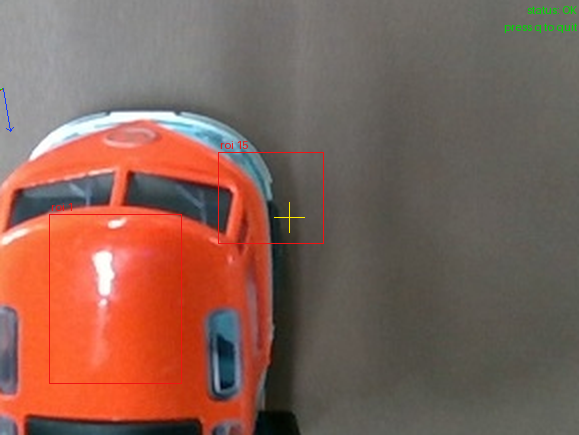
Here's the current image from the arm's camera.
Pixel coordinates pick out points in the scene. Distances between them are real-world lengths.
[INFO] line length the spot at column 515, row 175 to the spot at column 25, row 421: 0.11 m.
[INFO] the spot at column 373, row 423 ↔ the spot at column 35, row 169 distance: 0.09 m.
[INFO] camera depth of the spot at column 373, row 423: 0.18 m.
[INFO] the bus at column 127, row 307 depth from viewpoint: 0.11 m.
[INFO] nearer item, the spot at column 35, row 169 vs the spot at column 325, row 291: The spot at column 35, row 169.
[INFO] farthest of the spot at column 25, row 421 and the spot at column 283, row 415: The spot at column 283, row 415.
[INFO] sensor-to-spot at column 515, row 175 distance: 0.17 m.
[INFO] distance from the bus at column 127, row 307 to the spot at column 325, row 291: 0.06 m.
